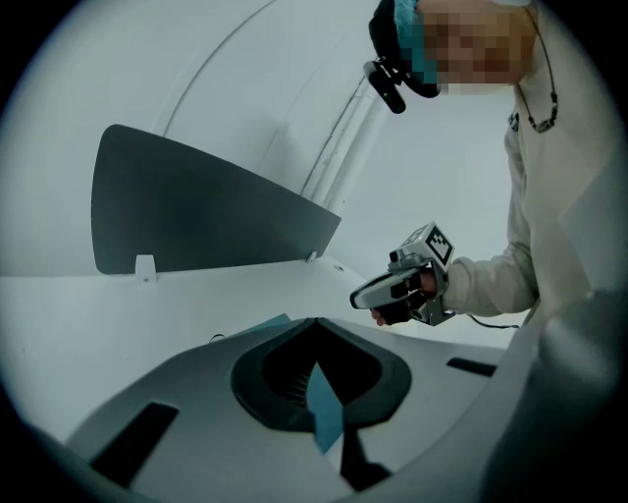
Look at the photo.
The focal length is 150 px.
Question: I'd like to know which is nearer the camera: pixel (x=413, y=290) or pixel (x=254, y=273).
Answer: pixel (x=413, y=290)

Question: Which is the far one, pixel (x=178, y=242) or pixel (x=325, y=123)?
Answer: pixel (x=325, y=123)

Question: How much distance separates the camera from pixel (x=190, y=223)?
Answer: about 22.9 cm

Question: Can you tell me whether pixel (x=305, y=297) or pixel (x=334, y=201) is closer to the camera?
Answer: pixel (x=305, y=297)

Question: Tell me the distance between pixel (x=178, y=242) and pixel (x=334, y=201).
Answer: about 66.5 cm

